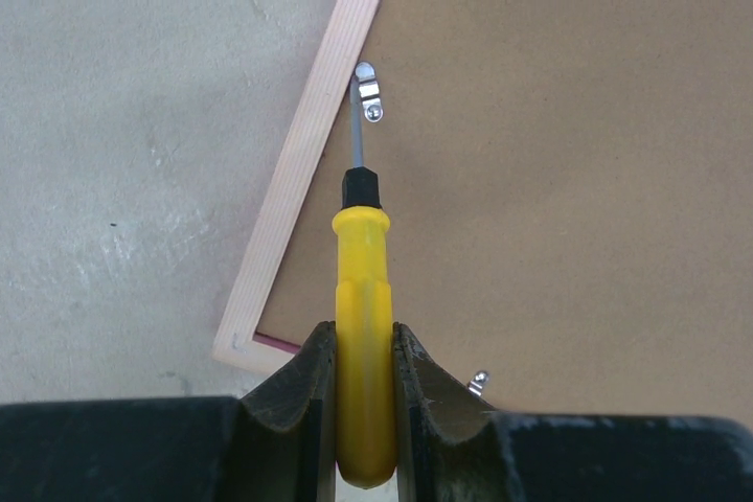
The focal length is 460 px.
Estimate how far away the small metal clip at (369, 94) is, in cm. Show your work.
Real size: about 2.5 cm
Edge pixels: (362, 61), (376, 121)
Size in pixels = sqrt((376 - 362)^2 + (121 - 61)^2) = 62 px
Depth = focal length * real size / size in pixels = 460 * 2.5 / 62 = 18.5 cm
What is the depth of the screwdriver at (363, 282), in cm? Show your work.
Real size: about 1.4 cm
Edge pixels: (338, 282), (387, 282)
Size in pixels = 387 - 338 = 49 px
Depth = focal length * real size / size in pixels = 460 * 1.4 / 49 = 13.1 cm
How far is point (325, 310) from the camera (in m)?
0.213
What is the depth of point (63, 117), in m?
0.189
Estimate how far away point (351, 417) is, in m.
0.111
